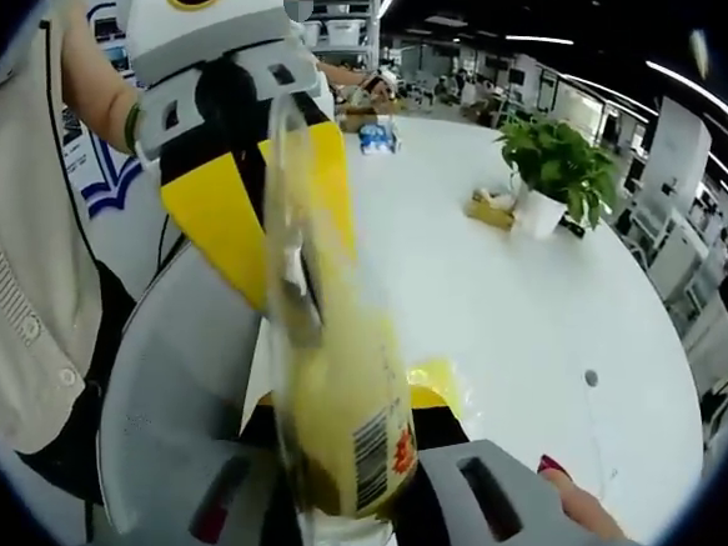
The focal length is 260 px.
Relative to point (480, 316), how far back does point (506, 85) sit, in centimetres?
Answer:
361.3 centimeters
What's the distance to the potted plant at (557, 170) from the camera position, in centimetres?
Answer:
43.6 centimeters
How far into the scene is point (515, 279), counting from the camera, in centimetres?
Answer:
50.6 centimeters
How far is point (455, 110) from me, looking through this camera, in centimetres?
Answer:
495.2 centimeters
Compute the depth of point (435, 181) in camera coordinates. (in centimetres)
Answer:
80.2 centimeters
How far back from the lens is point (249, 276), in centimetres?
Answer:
6.0 centimeters
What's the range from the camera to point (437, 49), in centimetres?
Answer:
411.0 centimeters
